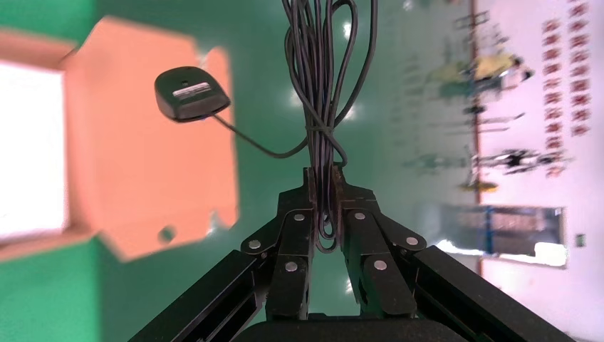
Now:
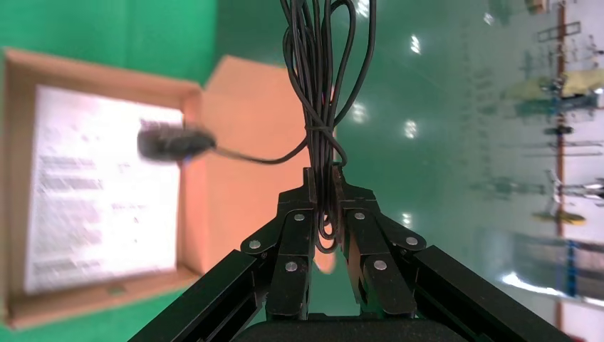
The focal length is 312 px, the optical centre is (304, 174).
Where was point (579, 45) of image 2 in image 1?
[487, 33]
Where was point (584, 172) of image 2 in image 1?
[495, 145]
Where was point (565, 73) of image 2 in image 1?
[477, 58]
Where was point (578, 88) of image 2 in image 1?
[487, 72]
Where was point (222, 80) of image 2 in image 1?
[103, 41]
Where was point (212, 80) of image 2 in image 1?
[91, 39]
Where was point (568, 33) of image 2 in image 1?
[479, 22]
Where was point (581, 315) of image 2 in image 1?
[497, 268]
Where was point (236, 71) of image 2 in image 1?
[119, 32]
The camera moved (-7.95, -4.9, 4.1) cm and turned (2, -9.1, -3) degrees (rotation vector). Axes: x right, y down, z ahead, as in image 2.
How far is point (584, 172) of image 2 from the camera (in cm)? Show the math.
In image 1: (495, 145)
Lens distortion: small
Corrected for the turn = (495, 145) rotated by (-2, 9.1, 3) degrees = (572, 166)
Parallax in x = 572 - 584 = -12 px
Pixels from centre = 572 - 304 = 268 px
Depth = (focal length * move right - pixels from centre * move ahead) / parallax = (312 * (-7.95) - 268 * 4.1) / (-12) = (-2480.4 - 1098.8) / (-12) = -3579.2 / (-12) = 298.3 cm
